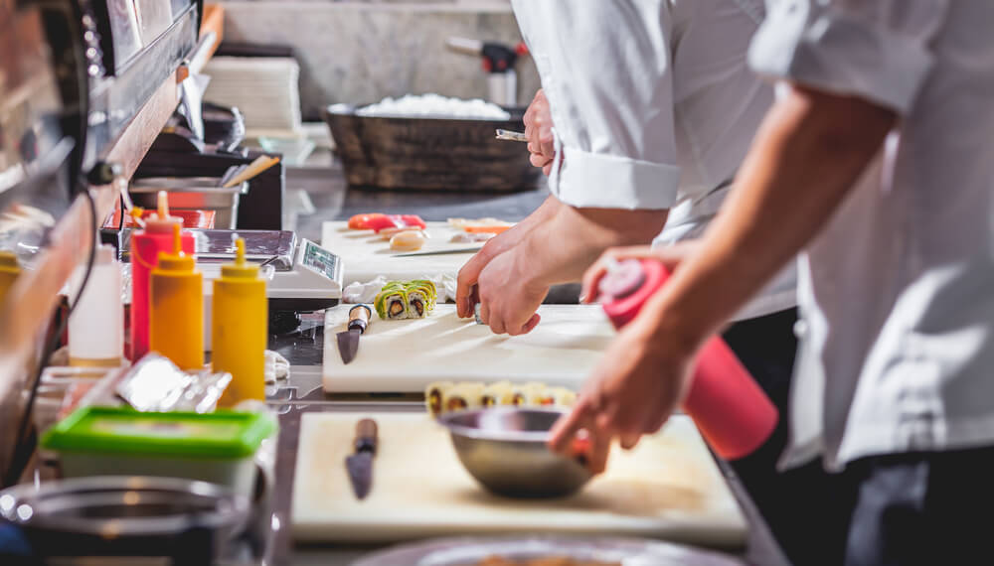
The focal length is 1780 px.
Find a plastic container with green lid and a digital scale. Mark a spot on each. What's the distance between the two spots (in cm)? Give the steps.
Plastic container with green lid: at (161, 445), depth ≈ 171.7 cm
Digital scale: at (285, 260), depth ≈ 256.3 cm
Offset across the image ≈ 19.1 cm
Depth offset = 256.3 - 171.7 = 84.6 cm
Straight-line distance = sqrt(offset across the image^2 + depth offset^2) = sqrt(19.1^2 + 84.6^2) = 86.7 cm
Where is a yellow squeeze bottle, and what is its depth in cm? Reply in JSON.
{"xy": [241, 328], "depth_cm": 202.6}
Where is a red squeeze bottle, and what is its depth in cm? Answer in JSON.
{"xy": [712, 376], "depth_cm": 179.8}
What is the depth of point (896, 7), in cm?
164.4
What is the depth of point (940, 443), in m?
1.697
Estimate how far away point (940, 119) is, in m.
1.687
